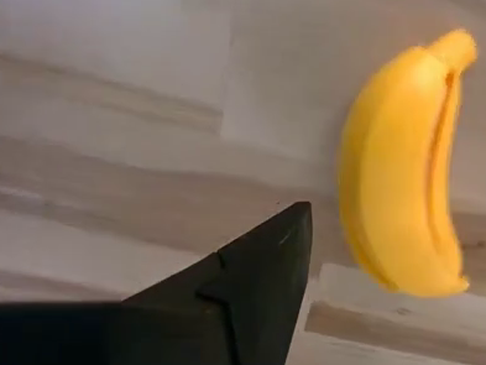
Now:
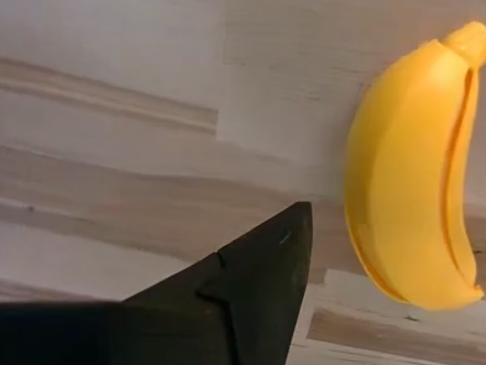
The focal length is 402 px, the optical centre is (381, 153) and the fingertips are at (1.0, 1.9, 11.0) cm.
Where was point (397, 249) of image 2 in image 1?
[387, 243]
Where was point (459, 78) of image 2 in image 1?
[439, 83]
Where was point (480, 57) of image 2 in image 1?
[461, 62]
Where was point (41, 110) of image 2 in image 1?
[57, 108]
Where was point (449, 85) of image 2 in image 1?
[429, 90]
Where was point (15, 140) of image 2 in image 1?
[33, 136]
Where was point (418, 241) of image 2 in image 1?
[406, 237]
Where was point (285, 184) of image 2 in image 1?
[285, 180]
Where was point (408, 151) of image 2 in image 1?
[394, 147]
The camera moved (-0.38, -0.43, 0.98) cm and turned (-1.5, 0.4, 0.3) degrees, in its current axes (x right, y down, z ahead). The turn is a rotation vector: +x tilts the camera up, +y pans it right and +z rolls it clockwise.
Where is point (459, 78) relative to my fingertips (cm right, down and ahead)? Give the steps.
Same point in image 1: (439, 83)
Lens distortion: small
With the camera's turn undone = (439, 83) rotated by (1.5, -0.4, -0.3) degrees = (436, 72)
Parallax in x = 436 - 459 = -23 px
Pixels from centre = 436 - 381 = 55 px
Depth = (focal length · move right - pixels from centre · move ahead) / parallax = (402 · (-0.38) - 55 · 0.98) / (-23) = (-152.76 - 53.9) / (-23) = -206.66 / (-23) = 9.0 cm
Right of the camera = (x - centre x) · depth / focal length = (459 - 381) · 9.0 / 402 = 1.7 cm
Down from the camera = (y - centre y) · depth / focal length = (78 - 153) · 9.0 / 402 = -1.7 cm
From the fingertips = (right, down, depth) - fingertips = (1.7, -1.7, 9.0) - (1.0, 1.9, 11.0) = (0.7, -3.6, -2.0) cm
Would the fingertips close on that exact spot? no
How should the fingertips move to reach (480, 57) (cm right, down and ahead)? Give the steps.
Same point in image 1: (461, 62)
Lens distortion: small
With the camera's turn undone = (461, 62) rotated by (1.5, -0.4, -0.3) degrees = (458, 51)
Parallax in x = 458 - 480 = -22 px
Pixels from centre = 458 - 381 = 77 px
Depth = (focal length · move right - pixels from centre · move ahead) / parallax = (402 · (-0.38) - 77 · 0.98) / (-22) = (-152.76 - 75.46) / (-22) = -228.22 / (-22) = 10.4 cm
Right of the camera = (x - centre x) · depth / focal length = (480 - 381) · 10.4 / 402 = 2.6 cm
Down from the camera = (y - centre y) · depth / focal length = (57 - 153) · 10.4 / 402 = -2.5 cm
From the fingertips = (right, down, depth) - fingertips = (2.6, -2.5, 10.4) - (1.0, 1.9, 11.0) = (1.6, -4.4, -0.6) cm
Would the fingertips close on that exact spot? no
